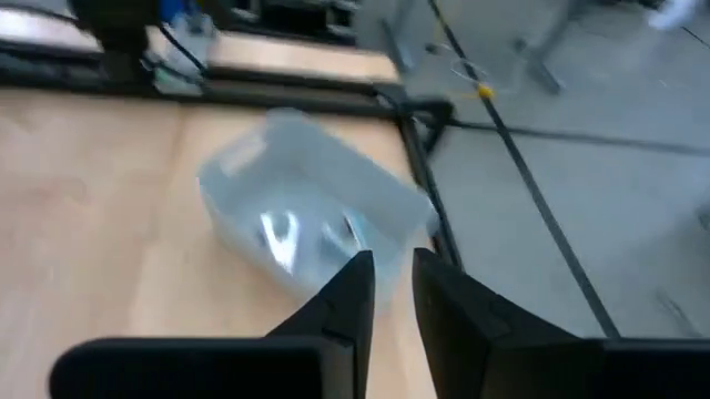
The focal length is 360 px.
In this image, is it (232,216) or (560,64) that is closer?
(232,216)

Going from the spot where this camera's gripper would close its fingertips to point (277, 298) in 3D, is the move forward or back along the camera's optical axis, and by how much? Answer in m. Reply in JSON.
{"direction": "forward", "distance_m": 0.230}

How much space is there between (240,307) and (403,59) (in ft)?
7.187

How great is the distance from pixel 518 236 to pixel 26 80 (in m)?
1.651

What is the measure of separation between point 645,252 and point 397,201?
193.4 cm

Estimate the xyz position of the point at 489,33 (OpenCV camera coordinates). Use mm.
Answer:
(1070, -1357, 2874)

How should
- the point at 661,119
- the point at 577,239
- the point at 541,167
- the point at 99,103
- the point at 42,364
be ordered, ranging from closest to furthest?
the point at 42,364 → the point at 99,103 → the point at 577,239 → the point at 541,167 → the point at 661,119

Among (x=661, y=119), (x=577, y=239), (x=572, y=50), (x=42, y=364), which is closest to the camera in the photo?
(x=42, y=364)

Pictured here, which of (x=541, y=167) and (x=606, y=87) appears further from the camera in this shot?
(x=606, y=87)

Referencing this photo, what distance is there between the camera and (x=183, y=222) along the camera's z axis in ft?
1.194

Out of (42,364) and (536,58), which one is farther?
(536,58)

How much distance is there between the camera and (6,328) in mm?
276

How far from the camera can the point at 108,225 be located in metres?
0.343

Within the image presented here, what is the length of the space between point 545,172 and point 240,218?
194.1 centimetres

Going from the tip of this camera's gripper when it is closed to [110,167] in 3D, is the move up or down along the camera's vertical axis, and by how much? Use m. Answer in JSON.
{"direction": "up", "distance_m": 0.055}

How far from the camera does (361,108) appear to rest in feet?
1.704

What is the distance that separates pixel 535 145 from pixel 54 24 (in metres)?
2.149

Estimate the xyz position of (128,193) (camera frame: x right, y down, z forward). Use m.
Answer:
(-0.237, -0.009, 0.370)

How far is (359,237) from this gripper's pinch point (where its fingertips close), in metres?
0.271

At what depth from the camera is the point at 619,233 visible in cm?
177.4

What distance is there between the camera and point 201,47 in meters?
0.507

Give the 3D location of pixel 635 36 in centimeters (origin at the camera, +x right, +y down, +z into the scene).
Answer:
(279.2, -167.0, 357.3)

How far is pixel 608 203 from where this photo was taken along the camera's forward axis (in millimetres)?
1903

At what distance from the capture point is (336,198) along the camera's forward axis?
0.425 metres

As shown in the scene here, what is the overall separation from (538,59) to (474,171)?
4.939 feet

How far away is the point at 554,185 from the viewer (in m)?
1.889

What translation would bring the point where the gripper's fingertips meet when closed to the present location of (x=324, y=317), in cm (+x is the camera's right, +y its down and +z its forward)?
(-1.6, 0.2, -4.5)
